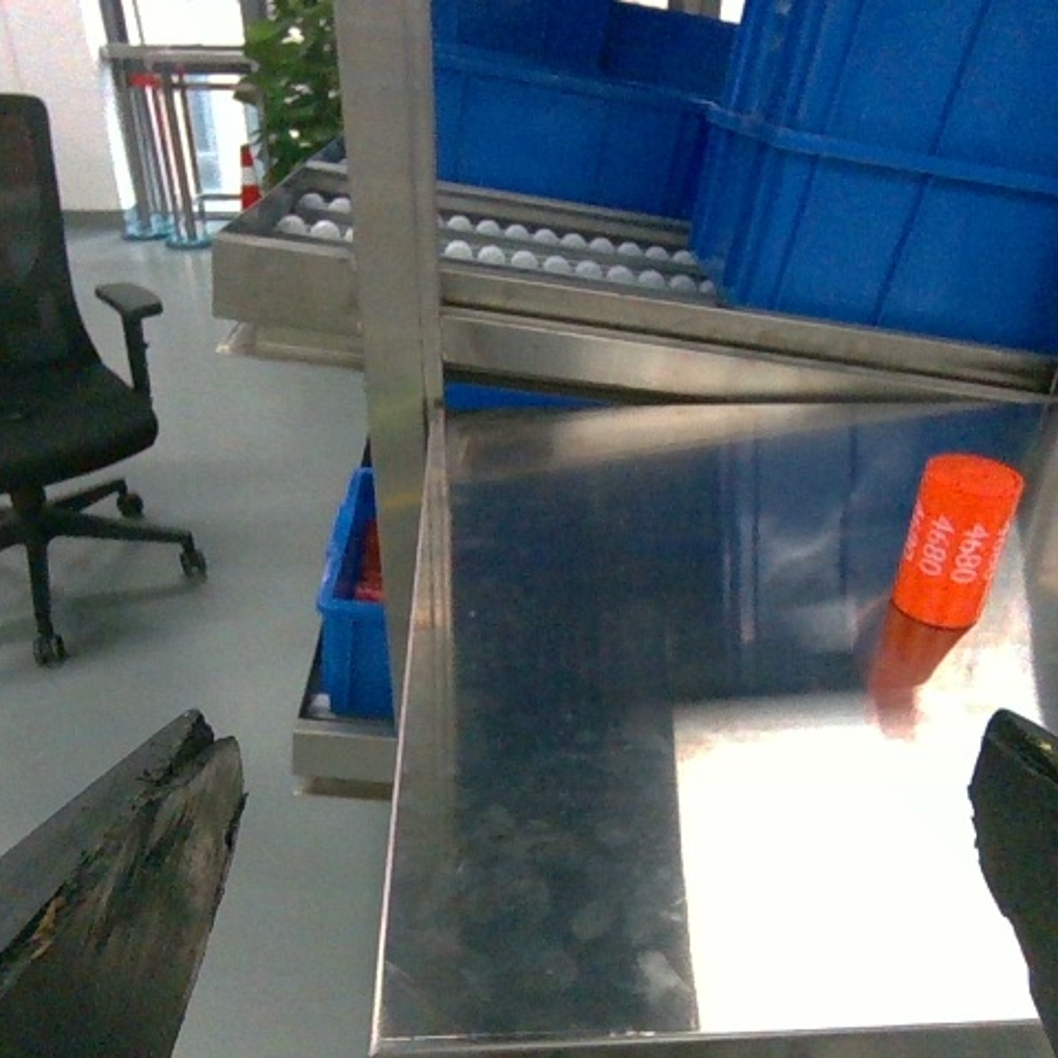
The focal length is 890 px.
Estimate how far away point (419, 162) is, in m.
0.656
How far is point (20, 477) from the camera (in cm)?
157.0
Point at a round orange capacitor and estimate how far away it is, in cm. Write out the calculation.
Location: (968, 497)
Opposite edges: (929, 622), (980, 457)
Size in pixels = √((980 − 929)² + (622 − 457)²) = 173 px
True size ≈ 9.2 cm
Depth = focal length × true size / size in pixels = 890 × 9.2 / 173 = 47.3 cm
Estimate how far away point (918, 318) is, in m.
0.842
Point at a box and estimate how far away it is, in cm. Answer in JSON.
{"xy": [355, 627], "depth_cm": 101.2}
